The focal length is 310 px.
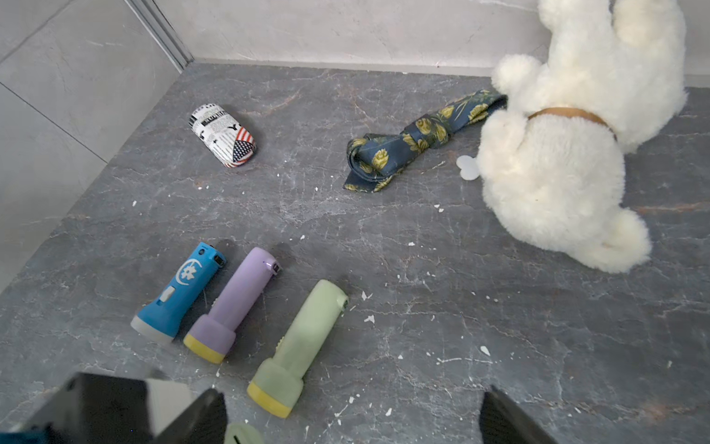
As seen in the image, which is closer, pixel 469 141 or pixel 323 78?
pixel 469 141

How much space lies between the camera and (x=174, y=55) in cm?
71.2

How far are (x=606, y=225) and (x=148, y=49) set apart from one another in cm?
86.7

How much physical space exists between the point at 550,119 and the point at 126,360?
0.52 m

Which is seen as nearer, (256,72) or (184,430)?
(184,430)

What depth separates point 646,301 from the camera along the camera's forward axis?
0.858 feet

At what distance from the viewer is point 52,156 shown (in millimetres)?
587

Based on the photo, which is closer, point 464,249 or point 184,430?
point 184,430

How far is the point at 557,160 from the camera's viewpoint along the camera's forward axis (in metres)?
0.23

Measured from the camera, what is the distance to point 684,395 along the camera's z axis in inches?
8.98

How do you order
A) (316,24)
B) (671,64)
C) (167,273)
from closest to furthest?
(671,64) < (167,273) < (316,24)

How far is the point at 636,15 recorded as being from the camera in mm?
267

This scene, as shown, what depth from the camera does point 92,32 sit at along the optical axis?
601 mm

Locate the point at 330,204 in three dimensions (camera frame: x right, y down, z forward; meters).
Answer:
(-0.032, -0.021, 0.404)

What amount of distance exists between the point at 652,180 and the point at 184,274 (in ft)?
1.69

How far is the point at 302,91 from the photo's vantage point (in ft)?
1.74

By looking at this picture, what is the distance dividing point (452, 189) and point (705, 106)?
0.27 metres

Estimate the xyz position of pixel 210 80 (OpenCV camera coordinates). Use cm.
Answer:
(-29.4, -27.0, 63.8)

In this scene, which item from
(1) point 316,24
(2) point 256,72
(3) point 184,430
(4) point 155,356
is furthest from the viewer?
(2) point 256,72

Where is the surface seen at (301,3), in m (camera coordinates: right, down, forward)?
(-0.087, -0.331, 0.507)

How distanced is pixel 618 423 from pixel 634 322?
7.7cm

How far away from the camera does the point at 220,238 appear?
0.43 meters

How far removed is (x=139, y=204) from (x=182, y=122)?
0.17m
